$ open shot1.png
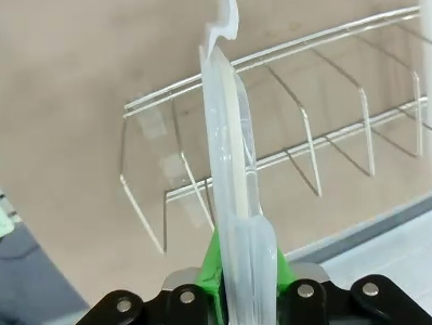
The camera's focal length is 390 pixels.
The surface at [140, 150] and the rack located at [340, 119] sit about 0.172m from each other.
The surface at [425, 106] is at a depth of 0.326m.
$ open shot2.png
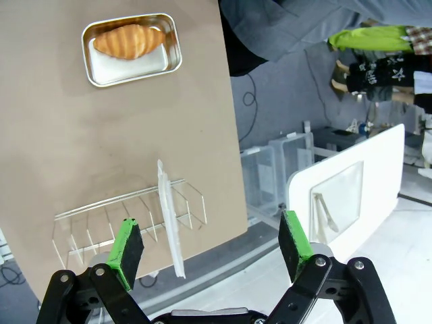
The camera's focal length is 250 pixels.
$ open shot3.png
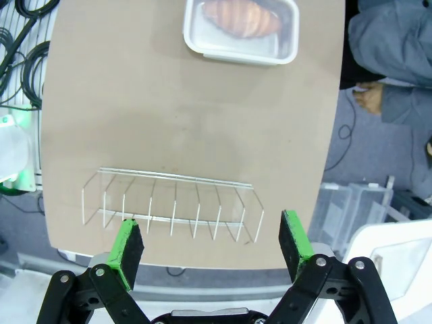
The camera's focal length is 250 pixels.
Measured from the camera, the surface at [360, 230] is 0.582m away.
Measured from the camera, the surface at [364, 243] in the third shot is 0.590m away.
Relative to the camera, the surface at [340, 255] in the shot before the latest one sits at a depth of 1.061m.
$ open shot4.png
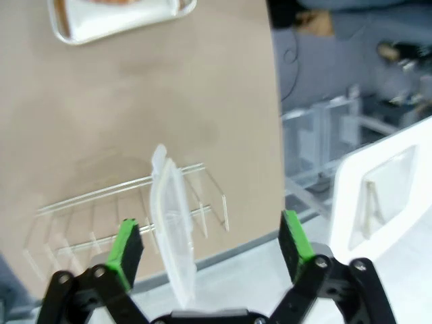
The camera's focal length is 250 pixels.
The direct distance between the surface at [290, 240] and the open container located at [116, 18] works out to 0.349m.
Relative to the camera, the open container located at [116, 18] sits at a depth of 0.282m.
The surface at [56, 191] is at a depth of 0.332m.
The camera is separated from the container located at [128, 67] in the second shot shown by 0.447m.
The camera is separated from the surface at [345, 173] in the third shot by 1.489m.
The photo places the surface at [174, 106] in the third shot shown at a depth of 0.432m.
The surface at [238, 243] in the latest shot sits 0.473m from the camera.
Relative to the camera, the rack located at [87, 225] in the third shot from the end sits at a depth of 0.456m.
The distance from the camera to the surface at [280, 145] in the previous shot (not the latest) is 0.462m.
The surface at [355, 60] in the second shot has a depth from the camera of 2.143m.
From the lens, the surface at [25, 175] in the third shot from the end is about 0.380m away.
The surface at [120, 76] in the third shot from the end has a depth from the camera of 0.444m.
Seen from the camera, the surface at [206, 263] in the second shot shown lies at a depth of 1.825m.
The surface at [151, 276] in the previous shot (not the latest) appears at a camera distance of 1.678m.
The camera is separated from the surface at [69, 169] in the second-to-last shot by 0.434m.
